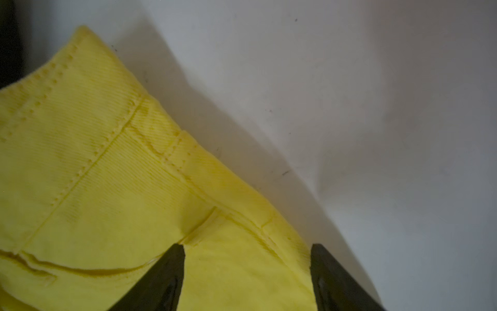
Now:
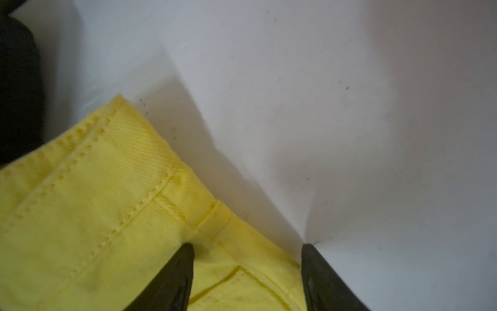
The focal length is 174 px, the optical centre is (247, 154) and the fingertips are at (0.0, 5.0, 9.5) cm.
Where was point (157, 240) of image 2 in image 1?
[128, 171]
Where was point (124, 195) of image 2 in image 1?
[95, 122]
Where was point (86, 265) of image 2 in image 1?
[65, 193]
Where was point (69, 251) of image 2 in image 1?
[50, 178]
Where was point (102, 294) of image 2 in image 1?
[81, 225]
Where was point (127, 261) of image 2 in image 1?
[102, 193]
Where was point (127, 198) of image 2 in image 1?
[99, 126]
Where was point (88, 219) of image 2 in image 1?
[64, 146]
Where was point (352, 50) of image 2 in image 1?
out of view
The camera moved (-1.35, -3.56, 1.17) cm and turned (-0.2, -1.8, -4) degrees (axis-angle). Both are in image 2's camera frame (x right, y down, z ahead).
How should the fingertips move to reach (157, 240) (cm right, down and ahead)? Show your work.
Match in image 1: (128, 171)
Lens distortion: small
Corrected for the turn = (128, 171) rotated by (0.2, 1.8, 4) degrees = (135, 162)
Shift in y = 162 - 240 = -78 px
Pixels from centre = 162 - 154 = 8 px
Depth = (focal length * move down - pixels from centre * move ahead) / shift = (174 * (-3.56) - 8 * 1.17) / (-78) = (-619.44 - 9.36) / (-78) = -628.8 / (-78) = 8.1 cm
Right of the camera ≈ -4.2 cm
Down from the camera ≈ 3.7 cm
Offset = (right, down, depth) - fingertips = (-4.2, 3.7, 8.1) - (0.0, 5.0, 9.5) = (-4.2, -1.3, -1.4) cm
If I closed now, would that point be between the fingertips? no
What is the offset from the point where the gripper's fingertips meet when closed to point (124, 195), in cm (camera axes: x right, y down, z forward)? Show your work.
Match in image 1: (95, 122)
Lens distortion: small
Corrected for the turn = (95, 122) rotated by (0.2, 1.8, 4) degrees = (107, 112)
Shift in y = 112 - 195 = -83 px
Pixels from centre = 112 - 154 = -42 px
Depth = (focal length * move down - pixels from centre * move ahead) / shift = (174 * (-3.56) - (-42) * 1.17) / (-83) = (-619.44 - (-49.14)) / (-83) = -570.3 / (-83) = 6.9 cm
Right of the camera = (x - centre x) * depth / focal length = (124 - 247) * 6.9 / 174 = -4.9 cm
Down from the camera = (y - centre y) * depth / focal length = (195 - 154) * 6.9 / 174 = 1.6 cm
Offset = (right, down, depth) - fingertips = (-4.9, 1.6, 6.9) - (0.0, 5.0, 9.5) = (-4.9, -3.4, -2.6) cm
If I closed now, would that point be between the fingertips? no
